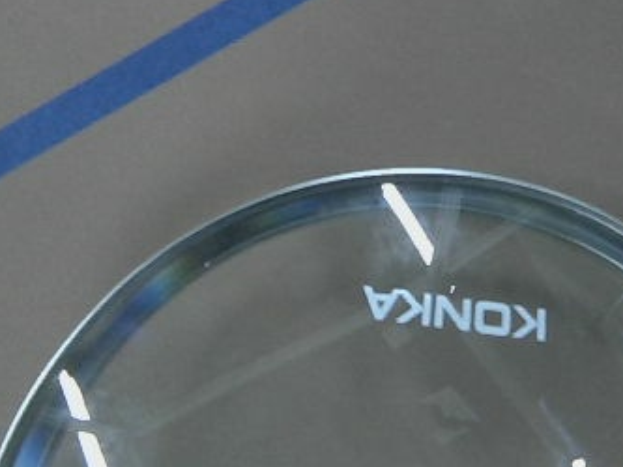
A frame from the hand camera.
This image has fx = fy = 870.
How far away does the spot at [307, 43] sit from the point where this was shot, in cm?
20.7 centimetres or so.

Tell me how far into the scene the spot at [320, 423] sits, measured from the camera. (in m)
Somewhere near 0.204 metres.

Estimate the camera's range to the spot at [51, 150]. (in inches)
About 8.4 inches from the camera.

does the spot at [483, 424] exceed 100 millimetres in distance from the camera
yes

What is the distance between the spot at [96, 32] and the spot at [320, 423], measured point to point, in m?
approx 0.107 metres

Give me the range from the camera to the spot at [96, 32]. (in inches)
It's 8.3 inches away.

